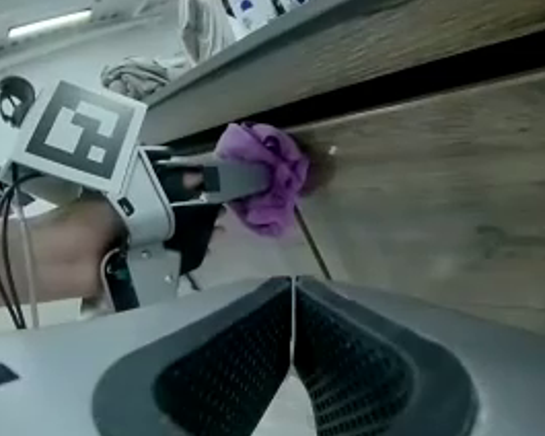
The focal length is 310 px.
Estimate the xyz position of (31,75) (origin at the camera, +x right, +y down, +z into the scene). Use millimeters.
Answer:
(-3638, -1851, 3671)

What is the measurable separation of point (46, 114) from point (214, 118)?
7.19 inches

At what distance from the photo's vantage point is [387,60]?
6.60 inches

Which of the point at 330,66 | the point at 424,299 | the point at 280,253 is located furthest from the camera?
the point at 280,253

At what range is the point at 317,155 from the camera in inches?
10.33

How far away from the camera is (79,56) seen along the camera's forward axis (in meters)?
4.031

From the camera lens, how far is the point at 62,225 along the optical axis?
0.172 meters

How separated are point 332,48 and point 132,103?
13.7 centimetres

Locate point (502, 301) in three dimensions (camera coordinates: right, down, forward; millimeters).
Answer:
(191, 82, 234)

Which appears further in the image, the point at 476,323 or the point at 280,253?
the point at 280,253

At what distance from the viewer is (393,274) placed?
29.7 cm

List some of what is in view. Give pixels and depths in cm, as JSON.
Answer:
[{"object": "cabinet door", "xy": [537, 188], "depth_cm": 16.2}, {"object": "cloth", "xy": [282, 179], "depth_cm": 27.1}]

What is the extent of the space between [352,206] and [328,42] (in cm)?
14.6

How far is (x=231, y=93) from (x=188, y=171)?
10.6 centimetres

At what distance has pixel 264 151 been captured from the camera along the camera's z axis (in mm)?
257

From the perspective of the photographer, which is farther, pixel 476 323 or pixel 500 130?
pixel 500 130

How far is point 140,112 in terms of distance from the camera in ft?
0.583

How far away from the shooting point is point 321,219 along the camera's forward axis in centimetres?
31.2
